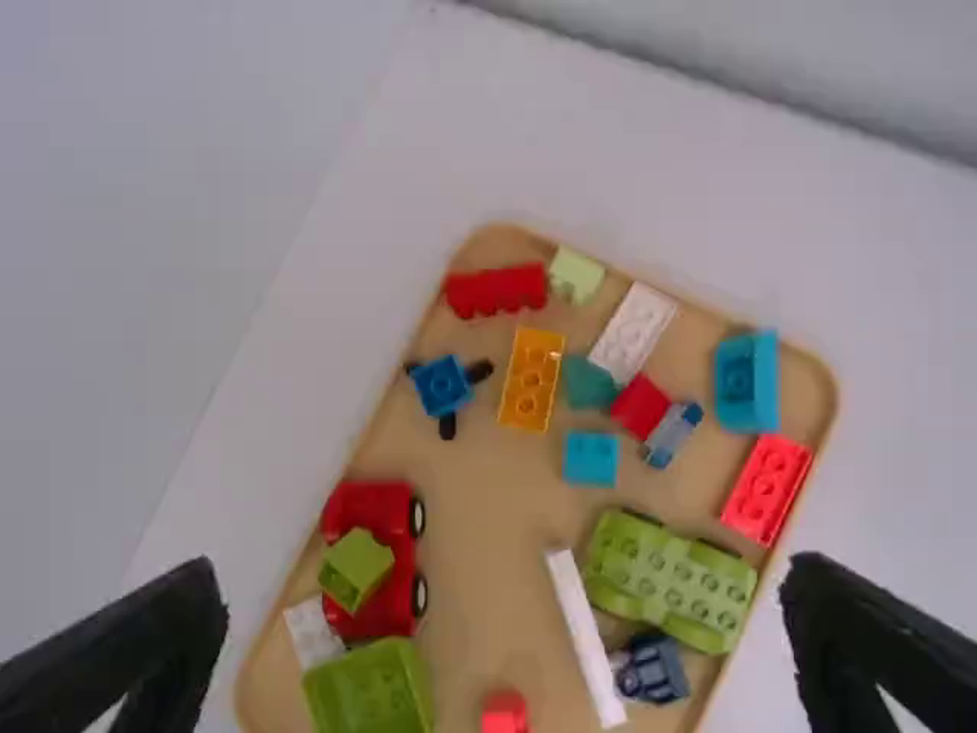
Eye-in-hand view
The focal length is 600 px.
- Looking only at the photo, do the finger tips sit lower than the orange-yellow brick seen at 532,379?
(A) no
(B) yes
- B
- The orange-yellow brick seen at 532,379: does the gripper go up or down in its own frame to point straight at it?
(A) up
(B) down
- B
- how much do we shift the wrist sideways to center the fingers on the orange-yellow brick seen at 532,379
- right: 1.9 centimetres
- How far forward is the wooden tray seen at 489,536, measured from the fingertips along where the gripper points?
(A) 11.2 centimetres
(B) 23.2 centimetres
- B
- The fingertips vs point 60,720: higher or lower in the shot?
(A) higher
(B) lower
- A
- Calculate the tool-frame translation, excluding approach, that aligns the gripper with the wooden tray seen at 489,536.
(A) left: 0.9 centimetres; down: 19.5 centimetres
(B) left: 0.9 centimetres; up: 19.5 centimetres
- A
